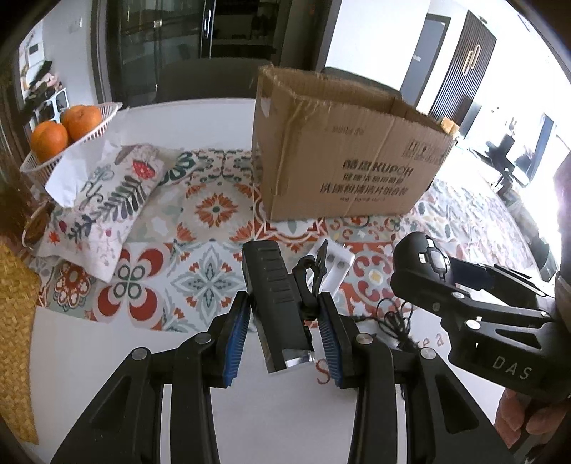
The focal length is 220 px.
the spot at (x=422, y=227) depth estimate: 12.2 inches
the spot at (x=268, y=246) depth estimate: 4.6 inches
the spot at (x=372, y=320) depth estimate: 8.2 inches
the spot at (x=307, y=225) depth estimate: 10.6 inches
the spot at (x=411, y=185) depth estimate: 9.7 inches
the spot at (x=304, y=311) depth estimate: 4.1 inches
